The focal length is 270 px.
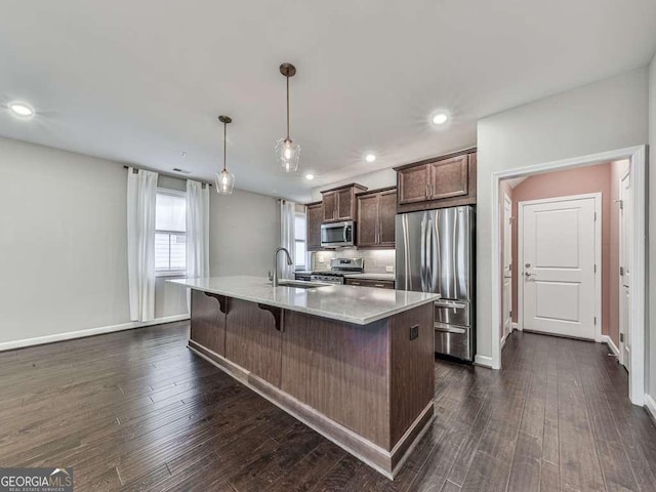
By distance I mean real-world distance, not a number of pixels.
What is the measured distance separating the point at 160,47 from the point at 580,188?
5406 mm

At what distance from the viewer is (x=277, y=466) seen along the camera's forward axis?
61.6 inches

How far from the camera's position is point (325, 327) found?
186 cm

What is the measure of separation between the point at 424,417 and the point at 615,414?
1511 millimetres

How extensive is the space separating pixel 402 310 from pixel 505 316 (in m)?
3.32

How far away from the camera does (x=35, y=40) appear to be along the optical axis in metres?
1.87

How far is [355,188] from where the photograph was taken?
484 cm

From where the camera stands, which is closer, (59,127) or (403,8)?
(403,8)

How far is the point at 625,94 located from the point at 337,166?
3.36m

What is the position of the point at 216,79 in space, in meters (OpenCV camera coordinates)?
(-0.96, -1.44, 2.30)

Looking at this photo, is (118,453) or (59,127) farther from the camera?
(59,127)

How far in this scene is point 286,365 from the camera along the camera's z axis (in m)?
2.16

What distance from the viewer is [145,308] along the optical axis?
4.46m

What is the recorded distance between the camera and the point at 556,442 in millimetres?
1746

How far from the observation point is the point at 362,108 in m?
2.78

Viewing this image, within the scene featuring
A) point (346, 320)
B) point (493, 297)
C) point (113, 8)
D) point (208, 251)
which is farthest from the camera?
point (208, 251)

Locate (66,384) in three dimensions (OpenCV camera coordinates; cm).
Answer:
(-251, 133, 254)

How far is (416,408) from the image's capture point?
6.05ft

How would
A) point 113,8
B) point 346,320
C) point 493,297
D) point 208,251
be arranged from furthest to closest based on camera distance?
point 208,251
point 493,297
point 113,8
point 346,320

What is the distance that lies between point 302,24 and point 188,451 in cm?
286

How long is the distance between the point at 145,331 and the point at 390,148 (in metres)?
4.78

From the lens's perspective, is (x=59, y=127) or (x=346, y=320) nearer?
(x=346, y=320)

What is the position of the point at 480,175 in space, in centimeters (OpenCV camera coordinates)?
(173, -80, 301)
